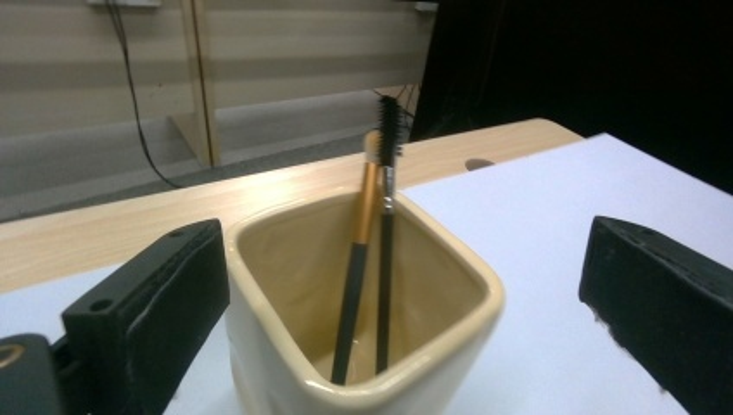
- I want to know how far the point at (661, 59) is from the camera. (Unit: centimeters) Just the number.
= 90.4
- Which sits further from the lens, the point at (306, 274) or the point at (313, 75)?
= point at (313, 75)
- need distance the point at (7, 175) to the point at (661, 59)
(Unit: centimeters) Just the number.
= 190.5
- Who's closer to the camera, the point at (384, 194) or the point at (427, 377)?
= point at (427, 377)
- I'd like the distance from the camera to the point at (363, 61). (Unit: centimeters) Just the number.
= 160.5
